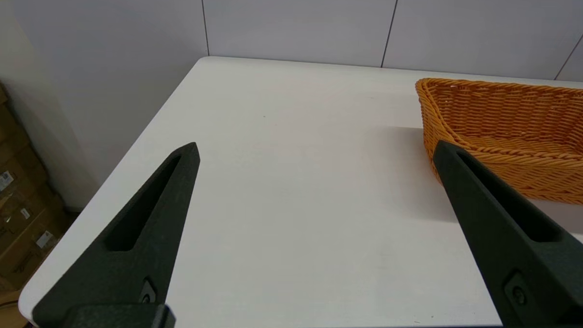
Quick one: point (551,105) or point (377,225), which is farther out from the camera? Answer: point (551,105)
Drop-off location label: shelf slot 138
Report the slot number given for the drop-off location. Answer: Slot 138
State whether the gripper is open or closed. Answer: The gripper is open, with its two fingers spread wide apart.
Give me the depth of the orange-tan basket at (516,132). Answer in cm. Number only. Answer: 48.7
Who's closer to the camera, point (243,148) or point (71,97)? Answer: point (243,148)
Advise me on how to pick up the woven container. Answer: Grip it gently by its rim and lift it level so the weave isn't crushed.
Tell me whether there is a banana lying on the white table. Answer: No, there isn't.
